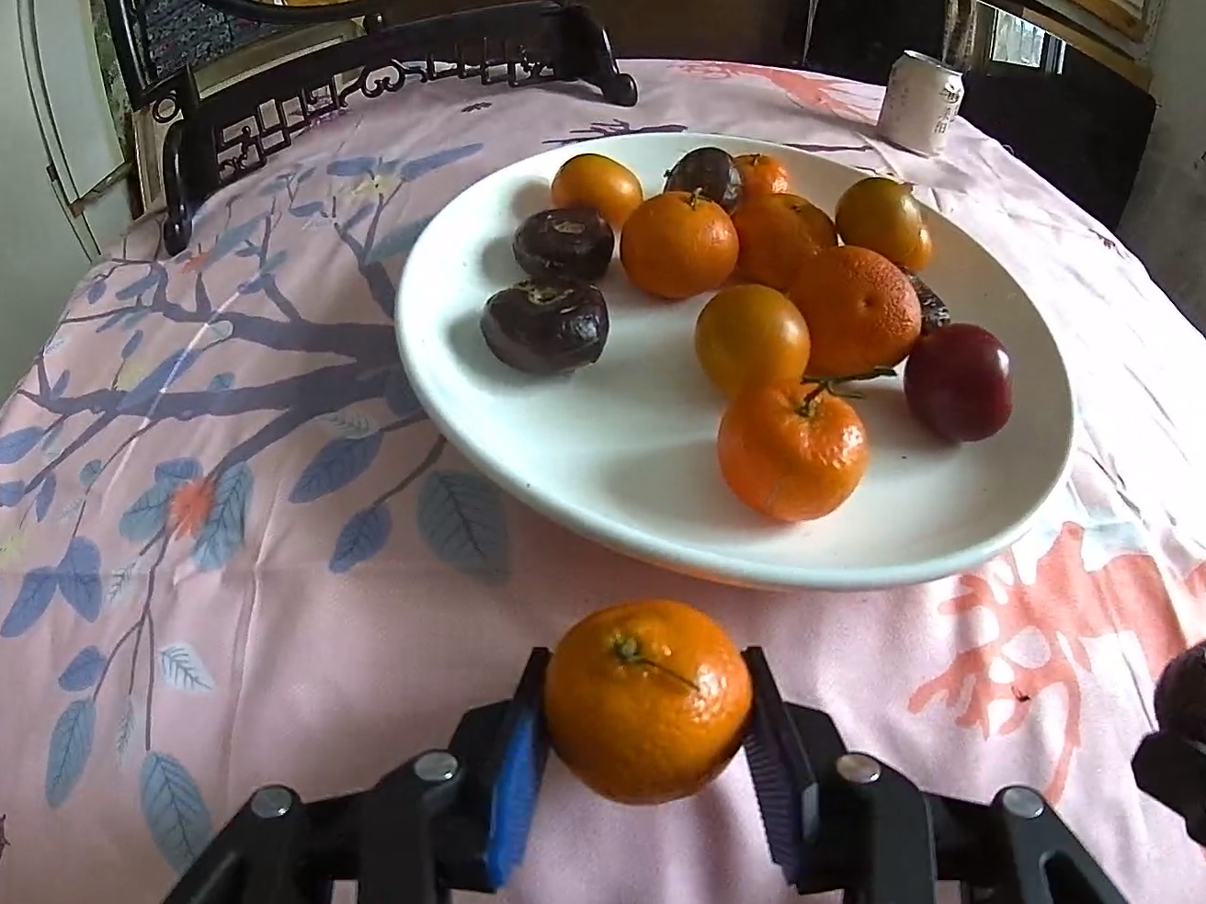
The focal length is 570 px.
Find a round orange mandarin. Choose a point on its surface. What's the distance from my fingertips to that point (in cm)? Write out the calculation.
Where the fingertips would meet: at (643, 663), depth: about 13.1 cm
Round orange mandarin: at (647, 702), depth: about 9.2 cm
Ahead = object depth - fingertip depth = 9.2 - 13.1 = -3.9 cm
Right of the fingertips: about 0.1 cm
Down from the fingertips: about -0.3 cm
Distance = sqrt(ahead^2 + right^2 + down^2) = sqrt((-3.9)^2 + 0.1^2 + (-0.3)^2) = 3.9 cm
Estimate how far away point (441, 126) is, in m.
0.339
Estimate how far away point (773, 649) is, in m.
0.145
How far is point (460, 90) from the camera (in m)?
0.398
